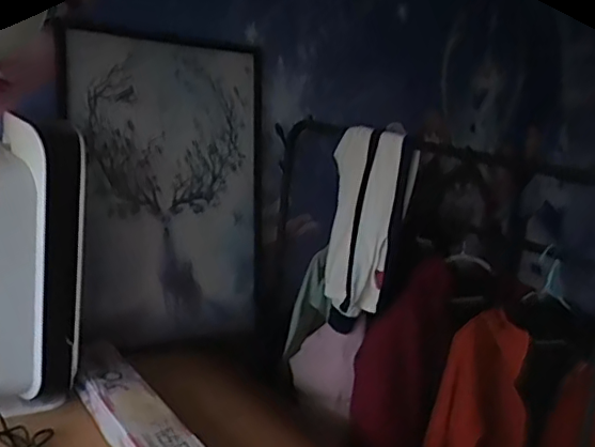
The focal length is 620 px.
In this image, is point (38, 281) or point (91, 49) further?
point (91, 49)

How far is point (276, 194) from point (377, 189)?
40.2 cm

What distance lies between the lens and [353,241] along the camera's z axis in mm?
1348

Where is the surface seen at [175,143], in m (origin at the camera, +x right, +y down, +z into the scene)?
(-0.304, -0.199, 1.541)

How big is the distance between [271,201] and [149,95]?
0.413 m

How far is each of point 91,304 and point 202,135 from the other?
0.498 meters

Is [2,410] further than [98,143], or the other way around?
[98,143]

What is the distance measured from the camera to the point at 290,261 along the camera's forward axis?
164.7 cm

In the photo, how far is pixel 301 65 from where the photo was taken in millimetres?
1753

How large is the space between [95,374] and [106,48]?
29.26 inches

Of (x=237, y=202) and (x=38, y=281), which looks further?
(x=237, y=202)

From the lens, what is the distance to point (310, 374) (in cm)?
144.7

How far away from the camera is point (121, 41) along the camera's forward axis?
1.466 m

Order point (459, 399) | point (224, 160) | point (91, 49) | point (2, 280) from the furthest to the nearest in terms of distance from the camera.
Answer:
point (224, 160), point (91, 49), point (459, 399), point (2, 280)

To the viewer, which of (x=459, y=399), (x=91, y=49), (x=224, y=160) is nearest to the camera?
(x=459, y=399)

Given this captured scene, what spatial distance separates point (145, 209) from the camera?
1485mm

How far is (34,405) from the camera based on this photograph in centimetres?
120.6

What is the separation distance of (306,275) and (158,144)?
1.652 ft

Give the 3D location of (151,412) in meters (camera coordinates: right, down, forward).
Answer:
(-0.267, 0.344, 1.127)

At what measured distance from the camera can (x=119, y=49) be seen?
146.2 centimetres

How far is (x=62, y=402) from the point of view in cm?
123.9

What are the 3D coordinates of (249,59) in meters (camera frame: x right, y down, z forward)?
(-0.130, -0.442, 1.663)

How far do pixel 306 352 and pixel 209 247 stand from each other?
1.173ft
